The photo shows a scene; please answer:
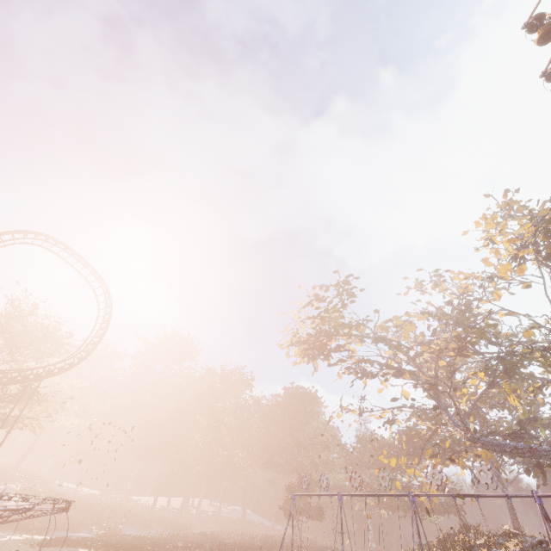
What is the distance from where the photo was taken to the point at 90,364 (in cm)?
6016

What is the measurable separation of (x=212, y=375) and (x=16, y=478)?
4121 cm

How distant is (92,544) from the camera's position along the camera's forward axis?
25.4 metres

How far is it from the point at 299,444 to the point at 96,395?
43.8 m

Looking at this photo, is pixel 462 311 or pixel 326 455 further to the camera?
pixel 326 455

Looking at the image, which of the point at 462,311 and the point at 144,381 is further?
the point at 144,381

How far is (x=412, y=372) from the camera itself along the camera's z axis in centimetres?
2372

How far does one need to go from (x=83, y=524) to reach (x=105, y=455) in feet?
86.9

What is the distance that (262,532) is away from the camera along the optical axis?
61.9 meters

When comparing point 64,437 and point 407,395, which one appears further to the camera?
point 64,437

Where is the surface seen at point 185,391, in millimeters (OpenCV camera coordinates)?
(-23859, 30709, 73062)

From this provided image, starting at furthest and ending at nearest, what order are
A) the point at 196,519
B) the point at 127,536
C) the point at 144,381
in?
the point at 196,519, the point at 144,381, the point at 127,536

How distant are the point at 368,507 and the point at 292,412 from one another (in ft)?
72.5

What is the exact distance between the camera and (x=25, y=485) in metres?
44.1

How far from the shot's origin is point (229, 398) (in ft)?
255

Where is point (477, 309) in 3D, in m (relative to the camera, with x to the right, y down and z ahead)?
(21.89, 3.69, 29.88)

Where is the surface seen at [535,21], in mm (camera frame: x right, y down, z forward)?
(24091, -23533, 25484)

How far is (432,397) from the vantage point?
2719 centimetres

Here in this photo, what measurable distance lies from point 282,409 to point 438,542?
3828 centimetres

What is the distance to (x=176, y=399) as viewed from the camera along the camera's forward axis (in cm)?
7144

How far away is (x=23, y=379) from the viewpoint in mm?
23109

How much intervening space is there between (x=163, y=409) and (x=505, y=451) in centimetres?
6344

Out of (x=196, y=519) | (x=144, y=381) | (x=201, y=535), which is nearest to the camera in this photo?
(x=201, y=535)
